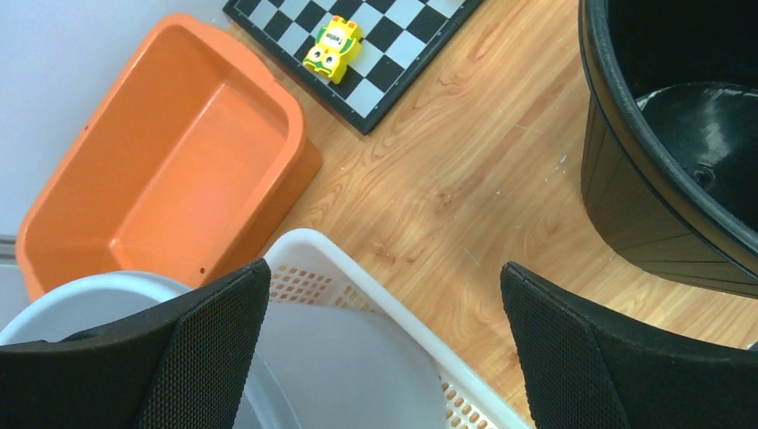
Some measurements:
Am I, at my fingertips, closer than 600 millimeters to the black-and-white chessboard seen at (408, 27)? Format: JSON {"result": true}
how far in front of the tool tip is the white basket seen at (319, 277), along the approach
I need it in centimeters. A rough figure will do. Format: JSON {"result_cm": 13}
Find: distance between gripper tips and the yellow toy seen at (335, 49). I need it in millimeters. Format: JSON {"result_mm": 372}
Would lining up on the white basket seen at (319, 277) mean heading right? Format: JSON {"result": false}
